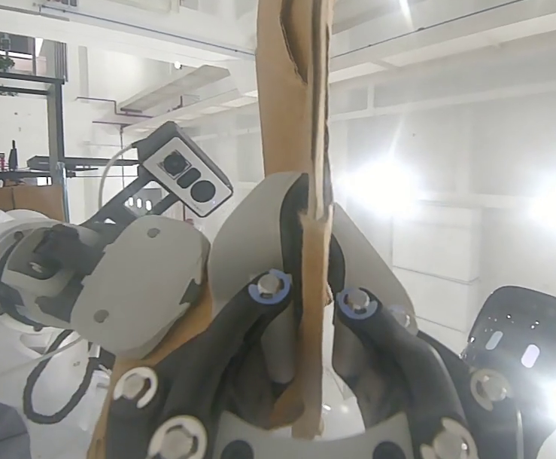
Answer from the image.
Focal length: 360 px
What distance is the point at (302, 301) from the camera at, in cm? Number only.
10.0

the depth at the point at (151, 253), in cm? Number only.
16.4

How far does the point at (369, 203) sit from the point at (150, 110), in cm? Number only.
536.5

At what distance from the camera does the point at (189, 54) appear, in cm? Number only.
605.7

